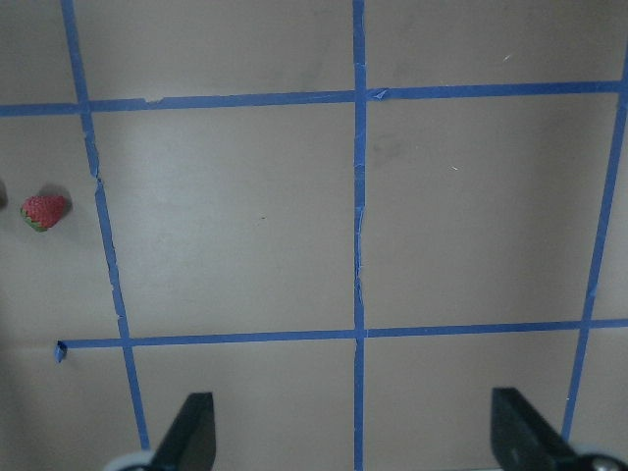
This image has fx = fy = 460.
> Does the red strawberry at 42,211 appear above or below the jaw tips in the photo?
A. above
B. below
A
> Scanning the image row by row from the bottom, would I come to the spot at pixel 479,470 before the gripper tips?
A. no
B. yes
B
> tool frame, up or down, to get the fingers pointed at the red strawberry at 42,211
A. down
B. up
B
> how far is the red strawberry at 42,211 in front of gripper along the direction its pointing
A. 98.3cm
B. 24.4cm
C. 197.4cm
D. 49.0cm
B
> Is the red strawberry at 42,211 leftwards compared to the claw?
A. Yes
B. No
A
